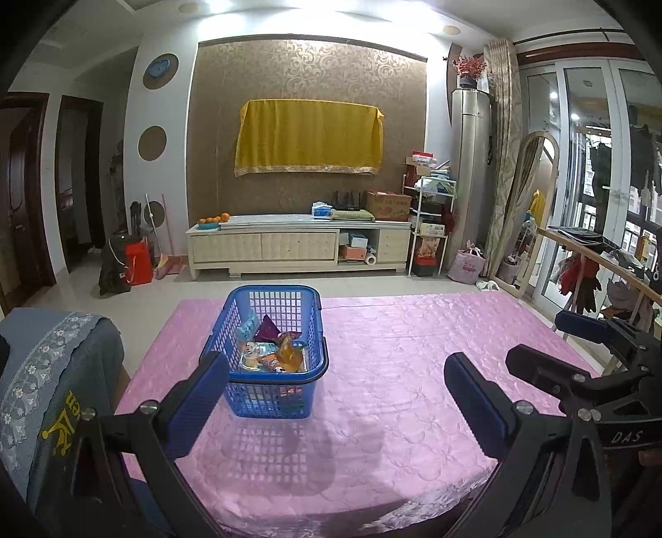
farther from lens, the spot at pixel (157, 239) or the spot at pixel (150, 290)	spot at pixel (157, 239)
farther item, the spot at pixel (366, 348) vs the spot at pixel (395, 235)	spot at pixel (395, 235)
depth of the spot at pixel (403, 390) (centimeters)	43
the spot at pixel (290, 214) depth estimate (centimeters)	187
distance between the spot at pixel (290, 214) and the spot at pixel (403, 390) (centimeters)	166
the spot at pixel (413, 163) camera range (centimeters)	183
